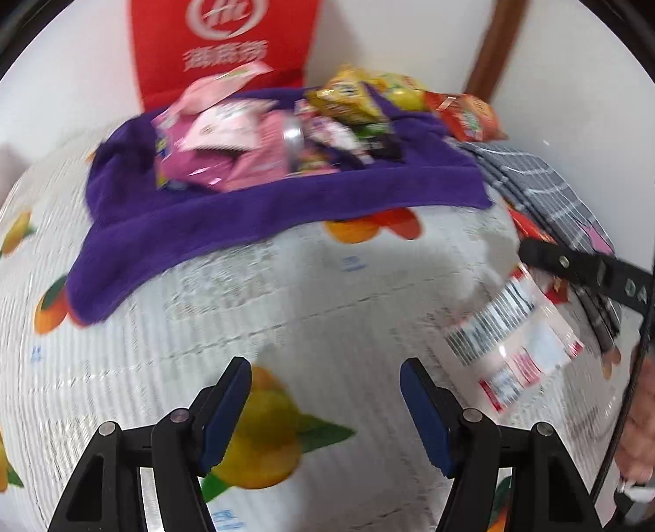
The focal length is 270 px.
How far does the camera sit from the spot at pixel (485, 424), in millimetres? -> 61 mm.
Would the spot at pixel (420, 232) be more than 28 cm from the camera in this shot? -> No.
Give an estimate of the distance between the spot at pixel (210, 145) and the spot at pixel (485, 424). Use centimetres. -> 20.3 cm.
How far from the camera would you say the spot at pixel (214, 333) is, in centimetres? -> 13.9 cm.
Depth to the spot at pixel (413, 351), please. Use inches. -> 6.0 in.
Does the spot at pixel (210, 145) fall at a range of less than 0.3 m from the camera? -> Yes.
